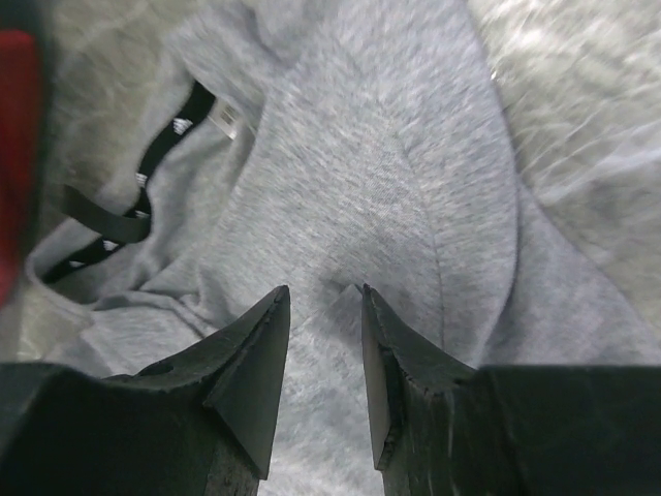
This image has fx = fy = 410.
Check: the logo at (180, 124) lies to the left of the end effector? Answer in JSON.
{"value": true}
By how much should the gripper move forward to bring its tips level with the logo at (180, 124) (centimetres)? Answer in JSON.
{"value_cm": 6.7}
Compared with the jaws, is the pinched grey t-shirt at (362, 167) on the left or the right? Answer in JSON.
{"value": "right"}
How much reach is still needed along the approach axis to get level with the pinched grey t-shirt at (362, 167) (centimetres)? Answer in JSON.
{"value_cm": 2.5}
